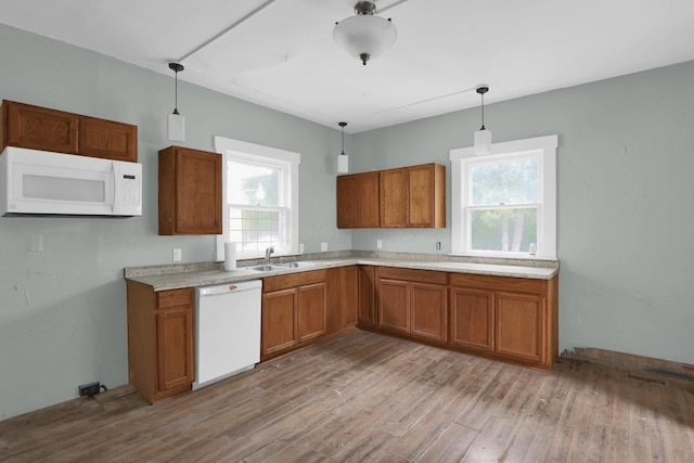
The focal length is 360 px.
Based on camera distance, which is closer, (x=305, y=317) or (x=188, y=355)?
(x=188, y=355)

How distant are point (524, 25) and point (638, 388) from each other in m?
3.02

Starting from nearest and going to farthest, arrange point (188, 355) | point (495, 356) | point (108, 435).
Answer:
point (108, 435) → point (188, 355) → point (495, 356)

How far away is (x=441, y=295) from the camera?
3893 millimetres

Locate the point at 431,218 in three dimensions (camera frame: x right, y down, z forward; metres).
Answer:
(1.02, -0.16, 4.34)

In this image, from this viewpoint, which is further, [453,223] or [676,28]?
[453,223]

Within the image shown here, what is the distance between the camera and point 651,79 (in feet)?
10.7

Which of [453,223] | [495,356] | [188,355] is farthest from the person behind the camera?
[453,223]

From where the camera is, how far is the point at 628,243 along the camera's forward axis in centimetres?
337

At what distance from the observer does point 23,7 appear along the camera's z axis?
7.66 ft

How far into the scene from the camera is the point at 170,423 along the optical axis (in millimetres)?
2457

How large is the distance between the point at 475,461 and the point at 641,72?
3.66 m

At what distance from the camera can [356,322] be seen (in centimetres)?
464

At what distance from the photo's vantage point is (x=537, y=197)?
390 centimetres

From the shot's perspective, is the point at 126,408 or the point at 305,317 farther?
the point at 305,317

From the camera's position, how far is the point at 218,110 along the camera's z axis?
3.77m

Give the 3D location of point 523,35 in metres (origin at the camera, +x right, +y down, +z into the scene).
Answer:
(1.32, -1.48, 2.68)

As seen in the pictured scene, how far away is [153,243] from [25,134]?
122cm

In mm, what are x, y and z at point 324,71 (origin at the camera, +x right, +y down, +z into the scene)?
(-207, -1493, 3312)

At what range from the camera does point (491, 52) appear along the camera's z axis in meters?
2.95

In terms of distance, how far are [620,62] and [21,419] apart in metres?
5.52

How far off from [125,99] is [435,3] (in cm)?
264

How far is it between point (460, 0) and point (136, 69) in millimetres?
2740
